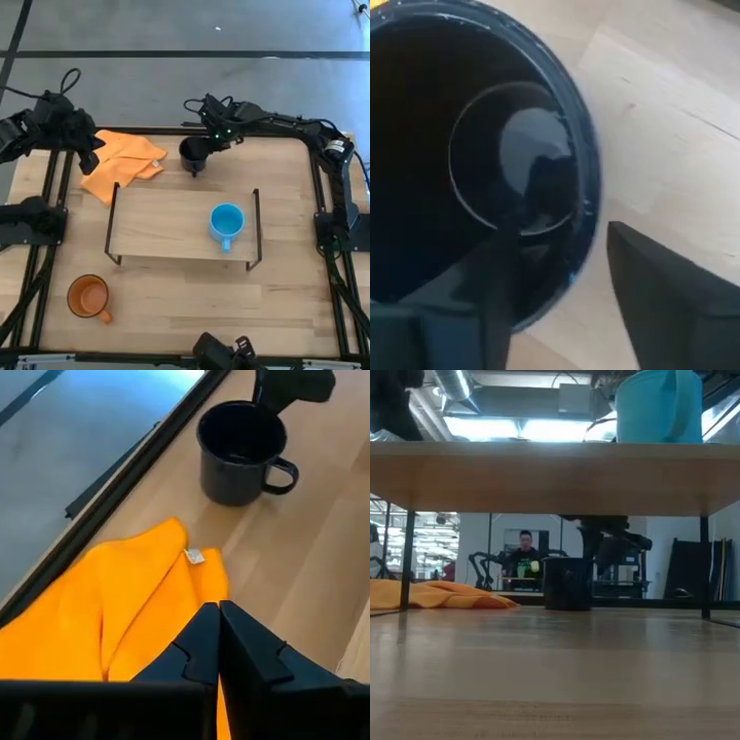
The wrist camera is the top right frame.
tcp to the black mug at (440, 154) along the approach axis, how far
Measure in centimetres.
6.1 cm
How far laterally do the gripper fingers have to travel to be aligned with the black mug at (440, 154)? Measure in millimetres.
Left 57 mm
